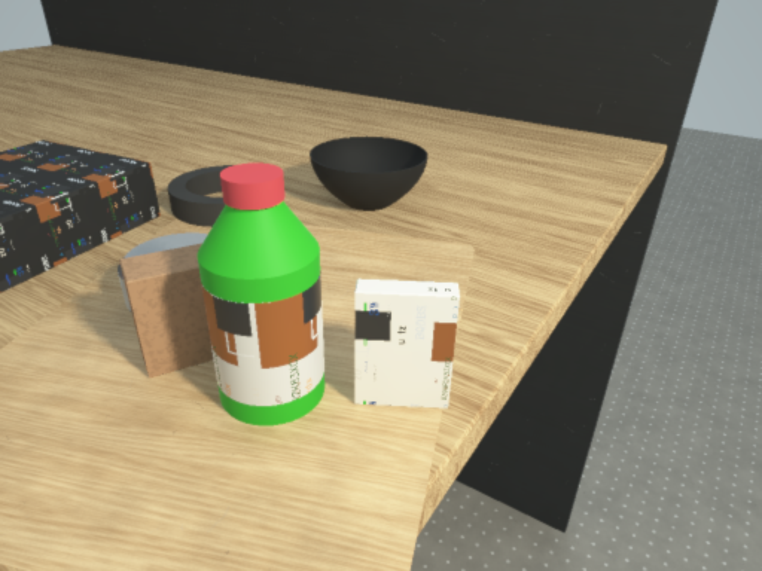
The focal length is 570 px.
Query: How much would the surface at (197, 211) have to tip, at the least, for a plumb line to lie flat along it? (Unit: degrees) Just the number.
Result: 0
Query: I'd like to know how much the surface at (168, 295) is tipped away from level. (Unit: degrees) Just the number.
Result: 90
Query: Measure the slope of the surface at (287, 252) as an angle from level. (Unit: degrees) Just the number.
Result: 56
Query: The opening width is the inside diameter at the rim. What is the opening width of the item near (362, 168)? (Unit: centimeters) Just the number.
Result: 11.6
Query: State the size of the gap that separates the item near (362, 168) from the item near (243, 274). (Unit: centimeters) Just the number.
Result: 21.3
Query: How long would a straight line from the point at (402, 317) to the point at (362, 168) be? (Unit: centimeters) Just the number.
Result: 36.1
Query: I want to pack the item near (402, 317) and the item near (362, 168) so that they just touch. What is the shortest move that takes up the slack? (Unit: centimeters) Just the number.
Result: 23.8
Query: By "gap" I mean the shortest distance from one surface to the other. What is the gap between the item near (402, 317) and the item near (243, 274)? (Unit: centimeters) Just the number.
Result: 1.9
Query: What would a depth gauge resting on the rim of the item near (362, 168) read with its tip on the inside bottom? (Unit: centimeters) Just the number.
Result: 4.8
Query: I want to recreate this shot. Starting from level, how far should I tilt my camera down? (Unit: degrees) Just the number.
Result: 31
